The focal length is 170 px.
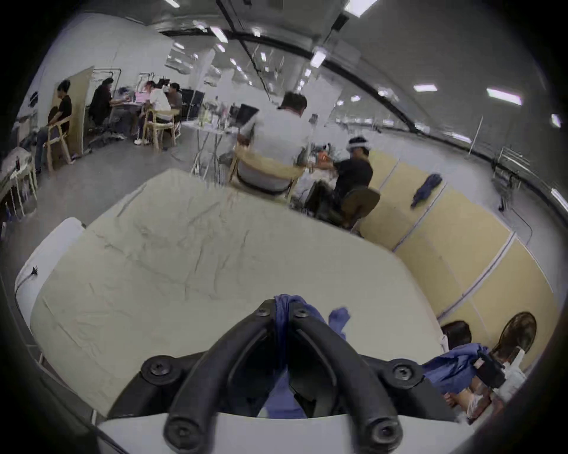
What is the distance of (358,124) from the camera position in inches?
228.89

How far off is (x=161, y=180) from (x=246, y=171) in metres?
0.57

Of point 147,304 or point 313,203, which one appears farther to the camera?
point 313,203

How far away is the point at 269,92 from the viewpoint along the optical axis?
200.12 inches

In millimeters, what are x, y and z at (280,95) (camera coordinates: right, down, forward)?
(-148, -5104, 5169)

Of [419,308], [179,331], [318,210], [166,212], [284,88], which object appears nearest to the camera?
[179,331]

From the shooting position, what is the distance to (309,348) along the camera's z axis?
0.07 meters

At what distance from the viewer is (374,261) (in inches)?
40.66

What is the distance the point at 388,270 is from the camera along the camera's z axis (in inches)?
40.59

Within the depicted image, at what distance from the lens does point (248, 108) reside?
5.38 m

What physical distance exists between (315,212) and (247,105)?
5842 millimetres

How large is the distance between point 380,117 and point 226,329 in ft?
28.22

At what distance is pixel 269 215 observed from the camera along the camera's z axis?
0.93m

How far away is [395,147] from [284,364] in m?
9.40

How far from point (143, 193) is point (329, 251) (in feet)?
3.33

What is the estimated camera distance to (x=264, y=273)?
604 mm

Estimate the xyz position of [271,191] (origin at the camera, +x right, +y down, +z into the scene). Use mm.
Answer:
(-94, -271, 1215)

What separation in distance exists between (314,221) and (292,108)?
891 millimetres

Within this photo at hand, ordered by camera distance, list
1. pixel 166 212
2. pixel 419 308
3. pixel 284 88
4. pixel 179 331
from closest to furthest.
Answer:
pixel 179 331, pixel 166 212, pixel 419 308, pixel 284 88

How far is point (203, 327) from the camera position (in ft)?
1.20

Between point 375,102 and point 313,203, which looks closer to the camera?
point 313,203

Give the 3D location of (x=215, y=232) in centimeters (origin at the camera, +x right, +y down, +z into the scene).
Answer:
(-28.3, 1.9, 65.8)

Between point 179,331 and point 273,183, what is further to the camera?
point 273,183
